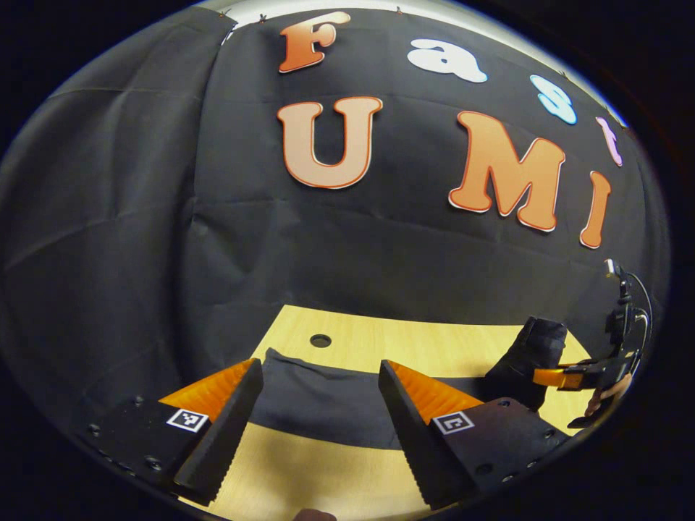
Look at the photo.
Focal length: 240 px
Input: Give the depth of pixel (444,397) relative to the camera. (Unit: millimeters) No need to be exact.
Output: It's roughly 88 millimeters from the lens.
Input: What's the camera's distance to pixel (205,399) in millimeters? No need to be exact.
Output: That's 74 millimeters.
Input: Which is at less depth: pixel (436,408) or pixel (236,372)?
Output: It looks like pixel (436,408) is nearer.
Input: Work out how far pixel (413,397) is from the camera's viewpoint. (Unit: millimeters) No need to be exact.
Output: 91 millimeters, roughly.
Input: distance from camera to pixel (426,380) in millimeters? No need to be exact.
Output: Estimated at 107 millimeters.
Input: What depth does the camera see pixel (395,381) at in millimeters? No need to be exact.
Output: Approximately 108 millimeters.
